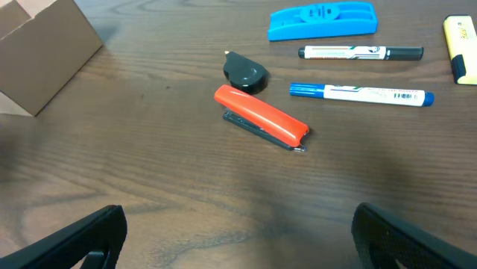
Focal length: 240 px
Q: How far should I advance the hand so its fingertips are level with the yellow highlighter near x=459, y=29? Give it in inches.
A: 9.2 inches
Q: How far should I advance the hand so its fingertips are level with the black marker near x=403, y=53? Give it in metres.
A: 0.220 metres
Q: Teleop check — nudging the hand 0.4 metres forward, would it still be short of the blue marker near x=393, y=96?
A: No
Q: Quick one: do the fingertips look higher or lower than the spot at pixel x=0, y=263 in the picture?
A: Higher
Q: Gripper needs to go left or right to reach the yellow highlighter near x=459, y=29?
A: Right
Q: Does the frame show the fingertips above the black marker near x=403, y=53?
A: No
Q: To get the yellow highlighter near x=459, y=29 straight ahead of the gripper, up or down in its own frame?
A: Up
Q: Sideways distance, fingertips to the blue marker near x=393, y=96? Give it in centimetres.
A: Right: 15.6 centimetres
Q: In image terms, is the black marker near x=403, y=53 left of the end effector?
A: No
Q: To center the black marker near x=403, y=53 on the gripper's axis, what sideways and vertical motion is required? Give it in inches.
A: Right: 7.5 inches / up: 1.6 inches
